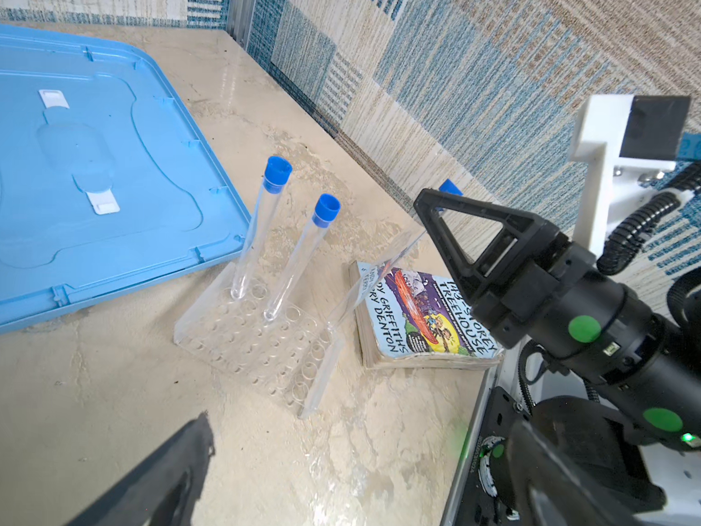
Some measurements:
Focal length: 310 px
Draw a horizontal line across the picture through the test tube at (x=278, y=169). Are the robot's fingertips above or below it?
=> Below.
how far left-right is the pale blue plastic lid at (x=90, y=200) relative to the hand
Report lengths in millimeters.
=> 251 to the left
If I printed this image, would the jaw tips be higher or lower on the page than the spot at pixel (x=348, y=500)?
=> Higher.
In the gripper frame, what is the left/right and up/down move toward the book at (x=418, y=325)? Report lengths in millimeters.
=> 75 to the right, 144 down
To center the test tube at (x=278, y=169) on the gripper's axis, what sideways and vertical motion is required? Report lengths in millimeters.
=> 52 to the left, 48 up
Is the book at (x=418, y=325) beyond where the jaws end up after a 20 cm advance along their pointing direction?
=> Yes.
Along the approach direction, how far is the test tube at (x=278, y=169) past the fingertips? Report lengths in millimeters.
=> 151
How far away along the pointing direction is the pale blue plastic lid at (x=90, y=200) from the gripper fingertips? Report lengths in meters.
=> 0.226
